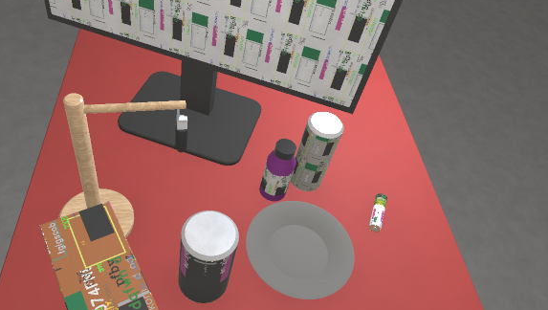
[request] distance camera pixel 305,246
[reply] It's roughly 65.5 cm from the lens.
[request] Is the monitor at 232,12 at a shallower depth than the plug at 182,134? (yes/no)
[reply] no
[request] please estimate depth for the can at 207,255
[reply] 48.5 cm.
[request] the bottle at 278,170 or pixel 90,177 nearer to camera
[reply] Should be pixel 90,177.
[request] What depth would a depth sensor at the camera report for pixel 58,74?
[reply] Approximately 189.6 cm.
